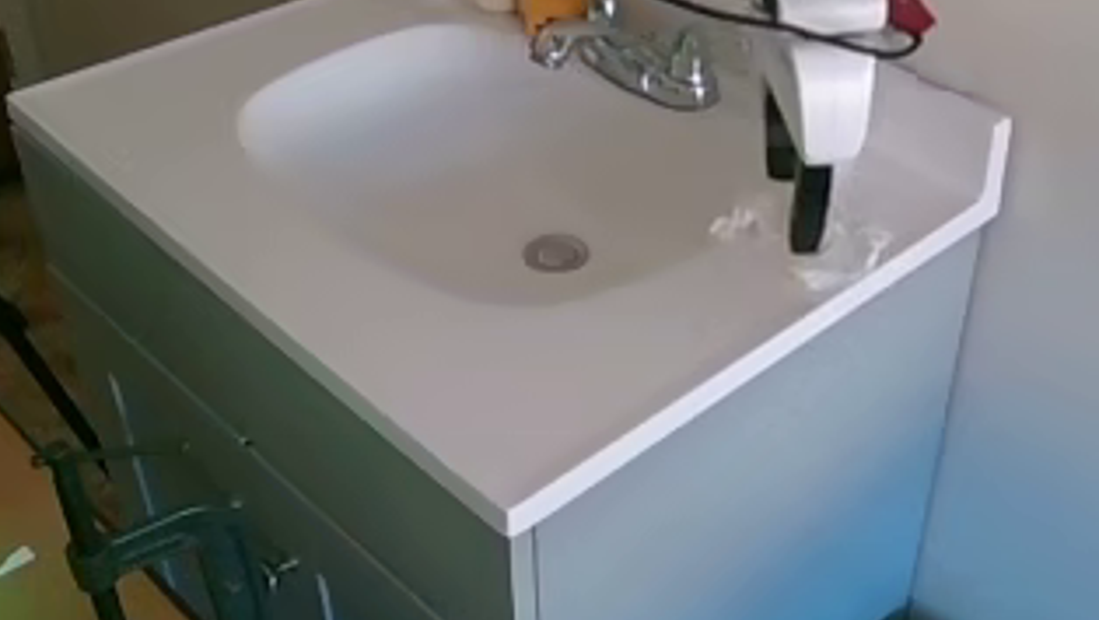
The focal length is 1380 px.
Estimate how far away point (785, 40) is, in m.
0.79
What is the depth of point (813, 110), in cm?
79.6
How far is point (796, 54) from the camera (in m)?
0.79
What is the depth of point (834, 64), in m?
0.79
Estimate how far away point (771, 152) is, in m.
0.97
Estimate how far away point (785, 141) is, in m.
0.96
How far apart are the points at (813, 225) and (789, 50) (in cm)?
14.7
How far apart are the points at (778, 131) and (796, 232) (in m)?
0.09
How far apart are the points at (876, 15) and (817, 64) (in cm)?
4.3
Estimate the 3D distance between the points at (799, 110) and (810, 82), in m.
0.02
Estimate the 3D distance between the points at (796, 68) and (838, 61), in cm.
2.4
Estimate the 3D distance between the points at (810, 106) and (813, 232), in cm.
12.9
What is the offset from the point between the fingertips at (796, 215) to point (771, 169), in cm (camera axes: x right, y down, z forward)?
-1.6, -3.3, 2.4
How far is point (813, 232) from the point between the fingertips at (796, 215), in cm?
5.3
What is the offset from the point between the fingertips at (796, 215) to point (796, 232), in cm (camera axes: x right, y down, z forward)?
-0.4, 1.3, -5.3
